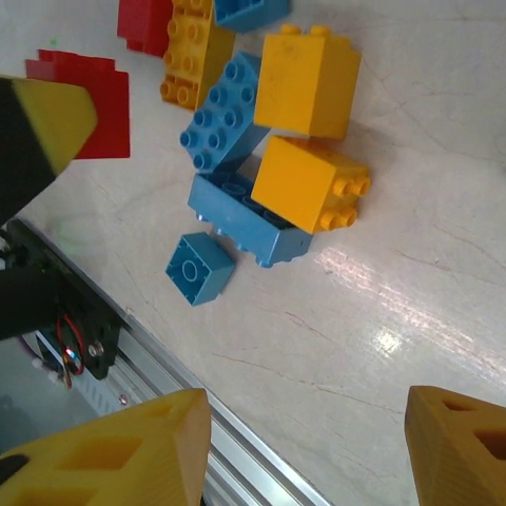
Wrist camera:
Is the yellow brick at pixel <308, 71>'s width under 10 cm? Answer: Yes
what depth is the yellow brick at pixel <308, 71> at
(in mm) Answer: Approx. 170 mm
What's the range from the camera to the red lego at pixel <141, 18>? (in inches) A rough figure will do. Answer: Approx. 9 in
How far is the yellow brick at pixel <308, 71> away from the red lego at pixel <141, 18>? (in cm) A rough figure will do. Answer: Approx. 12 cm
